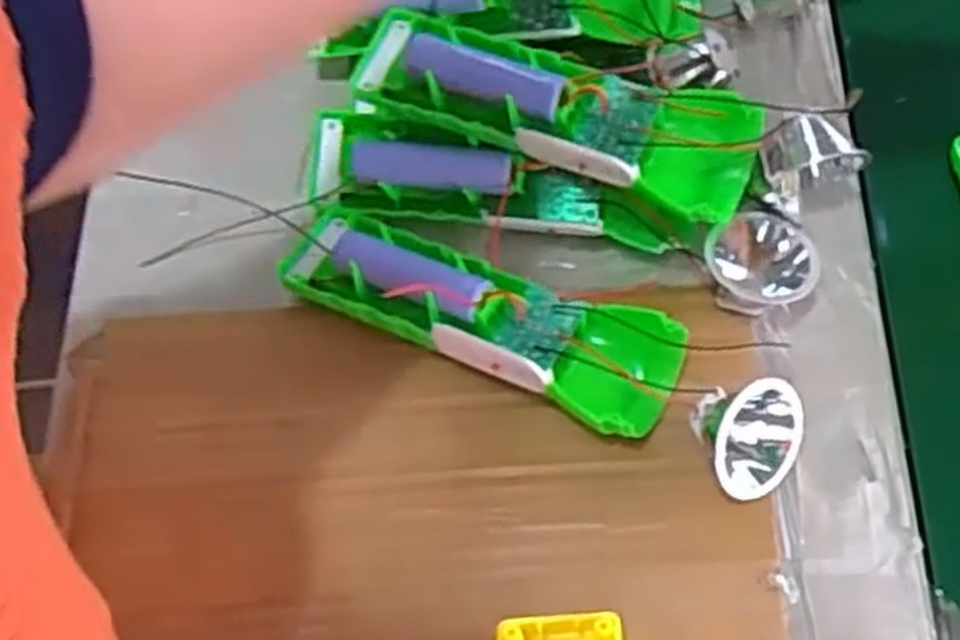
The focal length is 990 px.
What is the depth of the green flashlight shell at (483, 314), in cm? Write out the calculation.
Endpoints: (284, 257), (674, 388)
Physical span ~ 16.0 cm
Apparent span = sqrt((674 - 284)**2 + (388 - 257)**2) = 411 px
Distance from the camera = focal length * physical span / apparent span = 990 * 16.0 / 411 = 38.5 cm
